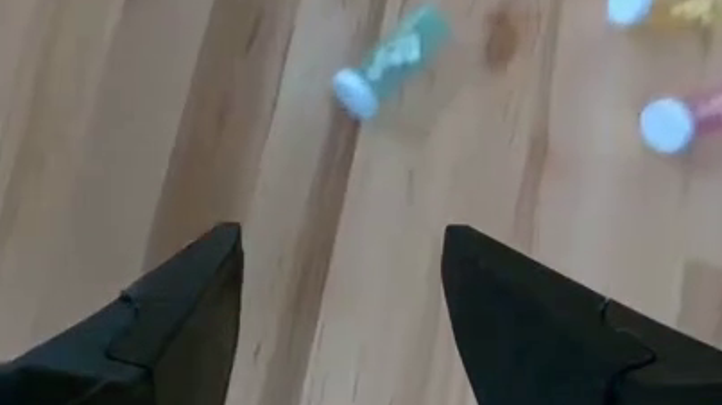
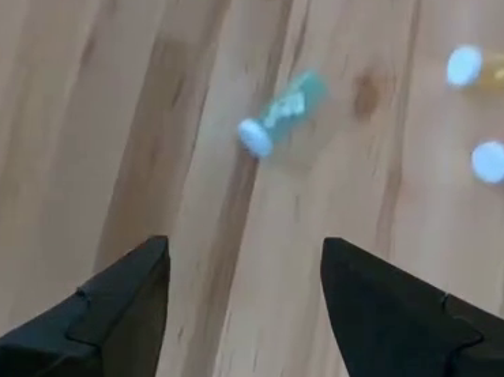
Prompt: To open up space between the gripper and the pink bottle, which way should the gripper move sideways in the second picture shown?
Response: Left.

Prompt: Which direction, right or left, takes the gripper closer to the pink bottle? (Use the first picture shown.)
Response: Right.

